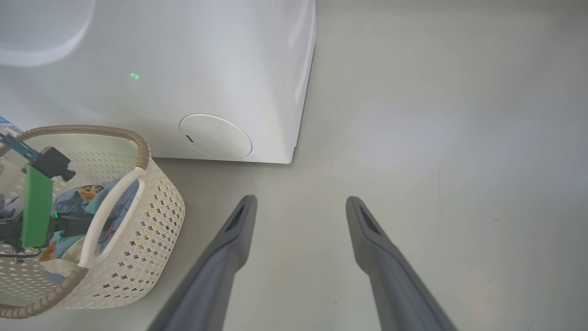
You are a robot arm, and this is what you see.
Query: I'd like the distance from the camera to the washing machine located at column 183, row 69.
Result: 236 millimetres
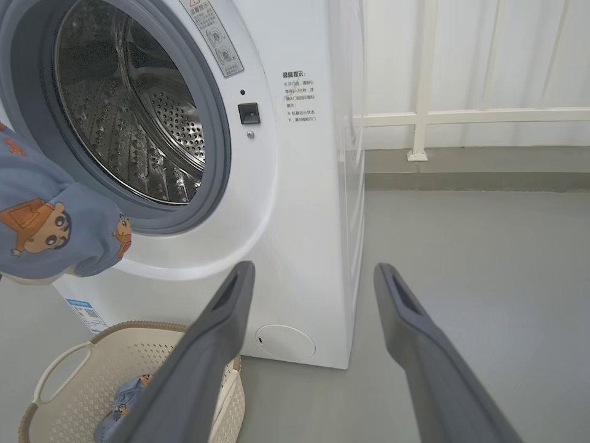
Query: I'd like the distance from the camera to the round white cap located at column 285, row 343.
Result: 513 millimetres
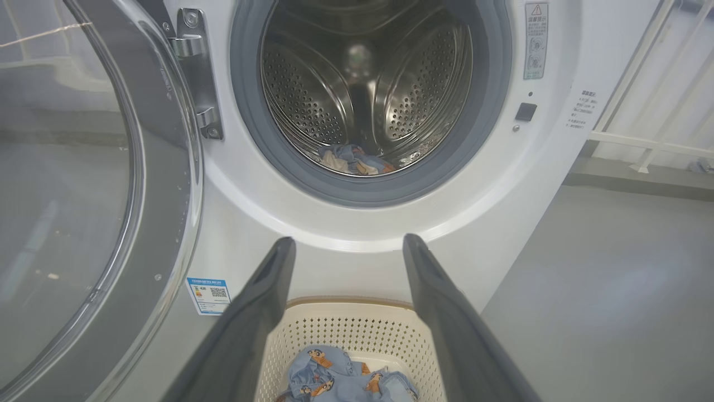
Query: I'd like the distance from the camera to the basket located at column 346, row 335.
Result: 493 millimetres
